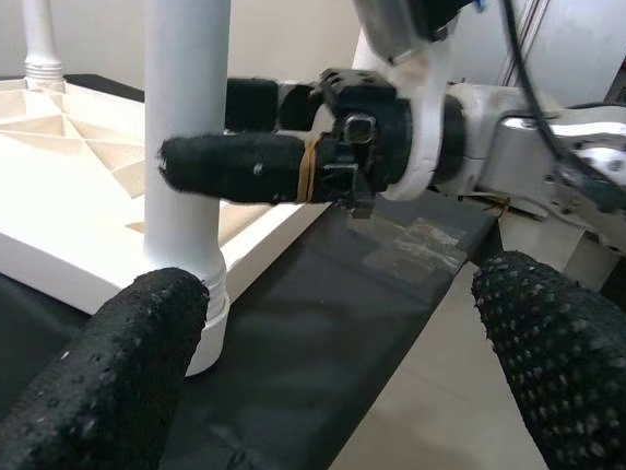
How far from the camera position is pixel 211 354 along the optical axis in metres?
0.256

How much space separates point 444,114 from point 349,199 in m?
0.073

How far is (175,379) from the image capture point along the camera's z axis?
78 millimetres

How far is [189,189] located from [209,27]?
0.208ft

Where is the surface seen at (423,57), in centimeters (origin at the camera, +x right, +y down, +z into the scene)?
(5.0, -8.1, 20.5)

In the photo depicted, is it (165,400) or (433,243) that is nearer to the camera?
(165,400)

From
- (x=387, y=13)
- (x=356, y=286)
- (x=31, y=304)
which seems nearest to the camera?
(x=387, y=13)

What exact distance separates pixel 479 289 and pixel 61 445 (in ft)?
0.278

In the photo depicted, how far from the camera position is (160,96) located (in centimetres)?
18.4

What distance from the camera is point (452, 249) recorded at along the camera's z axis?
487 mm

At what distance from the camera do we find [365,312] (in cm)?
34.6

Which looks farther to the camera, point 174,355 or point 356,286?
point 356,286

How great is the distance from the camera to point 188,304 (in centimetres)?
8.8

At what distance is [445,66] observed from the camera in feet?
0.683

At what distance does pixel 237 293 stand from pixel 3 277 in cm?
15.3

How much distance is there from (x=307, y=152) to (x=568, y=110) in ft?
0.497

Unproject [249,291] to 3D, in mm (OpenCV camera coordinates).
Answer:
(-48, 43, 336)

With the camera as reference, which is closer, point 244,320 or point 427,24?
point 427,24

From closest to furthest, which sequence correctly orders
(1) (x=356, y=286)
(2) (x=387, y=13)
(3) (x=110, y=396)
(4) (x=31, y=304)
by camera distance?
1. (3) (x=110, y=396)
2. (2) (x=387, y=13)
3. (4) (x=31, y=304)
4. (1) (x=356, y=286)

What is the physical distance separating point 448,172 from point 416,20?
83 millimetres

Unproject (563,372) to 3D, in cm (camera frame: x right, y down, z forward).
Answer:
(4.1, 2.3, 7.3)

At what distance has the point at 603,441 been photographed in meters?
0.064

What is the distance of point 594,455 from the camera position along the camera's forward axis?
6.5cm
